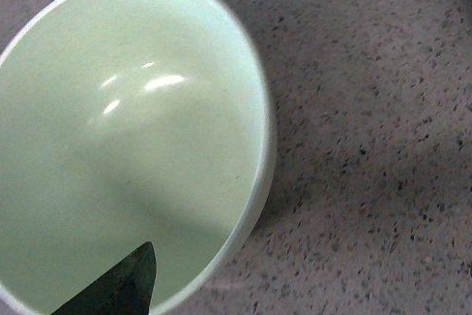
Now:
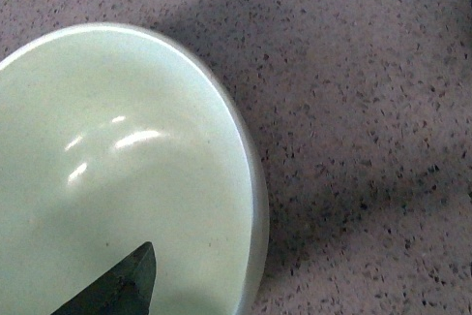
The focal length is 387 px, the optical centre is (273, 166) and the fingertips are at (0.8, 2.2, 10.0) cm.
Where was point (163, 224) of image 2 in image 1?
[181, 163]
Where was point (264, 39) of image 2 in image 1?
[280, 3]
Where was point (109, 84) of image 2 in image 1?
[145, 28]
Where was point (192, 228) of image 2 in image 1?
[207, 167]
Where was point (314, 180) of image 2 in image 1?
[318, 129]
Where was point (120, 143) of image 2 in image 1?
[148, 86]
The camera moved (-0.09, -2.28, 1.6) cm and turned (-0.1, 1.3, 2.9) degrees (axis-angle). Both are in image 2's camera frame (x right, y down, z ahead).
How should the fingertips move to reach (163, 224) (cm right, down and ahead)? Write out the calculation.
Same point in image 1: (181, 163)
Lens distortion: small
With the camera's turn undone = (181, 163) rotated by (0.1, -1.3, -2.9) degrees = (172, 167)
Parallax in y = 167 - 224 = -57 px
Pixels from centre = 167 - 166 = 1 px
Depth = (focal length * move down - pixels from centre * move ahead) / parallax = (387 * (-2.28) - 1 * 1.6) / (-57) = (-882.36 - 1.6) / (-57) = -883.96 / (-57) = 15.5 cm
Right of the camera = (x - centre x) * depth / focal length = (163 - 273) * 15.5 / 387 = -4.4 cm
Down from the camera = (y - centre y) * depth / focal length = (224 - 166) * 15.5 / 387 = 2.3 cm
Offset = (right, down, depth) - fingertips = (-4.4, 2.3, 15.5) - (0.8, 2.2, 10.0) = (-5.2, 0.1, 5.5) cm
Is that point where the fingertips would close? no
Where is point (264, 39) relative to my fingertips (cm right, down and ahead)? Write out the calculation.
Same point in image 1: (280, 3)
Lens distortion: small
With the camera's turn undone = (280, 3) rotated by (0.1, -1.3, -2.9) degrees = (263, 2)
Parallax in y = 2 - 39 = -37 px
Pixels from centre = 2 - 166 = -164 px
Depth = (focal length * move down - pixels from centre * move ahead) / parallax = (387 * (-2.28) - (-164) * 1.6) / (-37) = (-882.36 - (-262.4)) / (-37) = -619.96 / (-37) = 16.8 cm
Right of the camera = (x - centre x) * depth / focal length = (264 - 273) * 16.8 / 387 = -0.4 cm
Down from the camera = (y - centre y) * depth / focal length = (39 - 166) * 16.8 / 387 = -5.5 cm
Offset = (right, down, depth) - fingertips = (-0.4, -5.5, 16.8) - (0.8, 2.2, 10.0) = (-1.2, -7.7, 6.8) cm
Is that point where the fingertips would close? no
